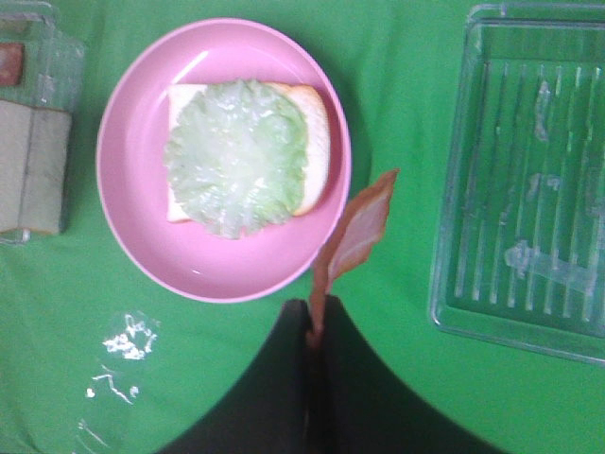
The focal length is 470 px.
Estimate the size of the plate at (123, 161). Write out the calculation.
Actual span ≈ 20.7 cm
Edges: (224, 19), (224, 302)
Span in pixels = 302 − 19 = 283 px
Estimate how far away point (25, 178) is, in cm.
37.8
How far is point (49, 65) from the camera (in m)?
0.38
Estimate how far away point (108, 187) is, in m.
0.38
